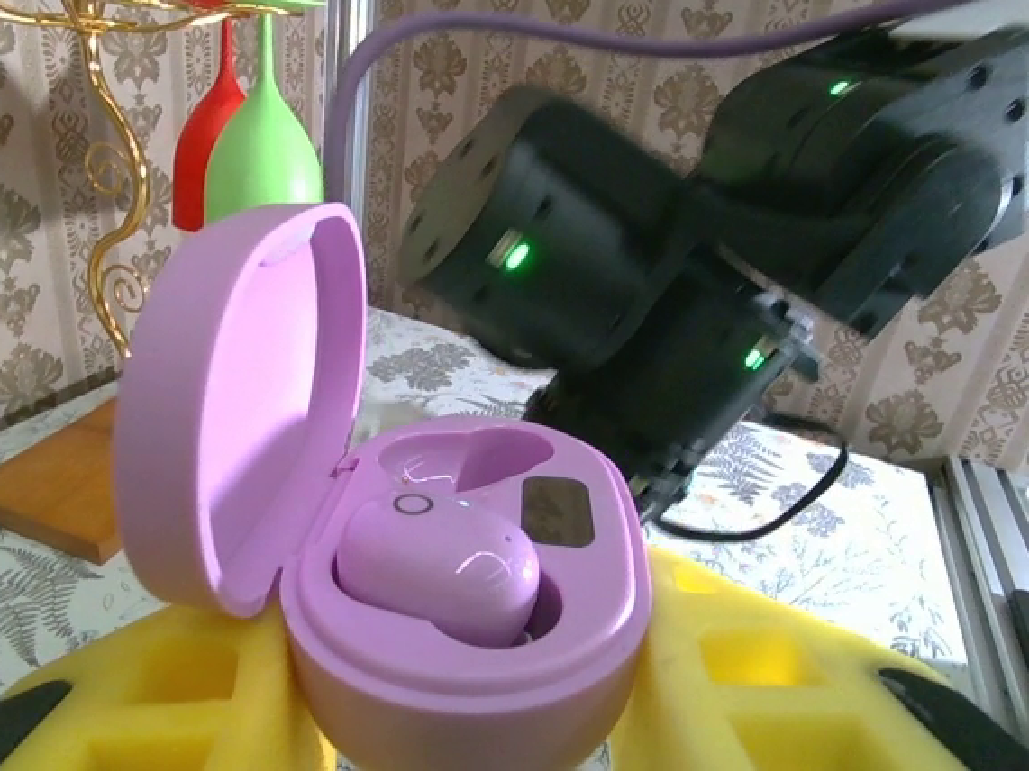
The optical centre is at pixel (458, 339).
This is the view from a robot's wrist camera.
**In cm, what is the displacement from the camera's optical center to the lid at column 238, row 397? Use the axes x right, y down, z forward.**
[-2.5, 0.7, 8.0]

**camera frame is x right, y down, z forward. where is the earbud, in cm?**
[-0.2, 2.1, 6.6]

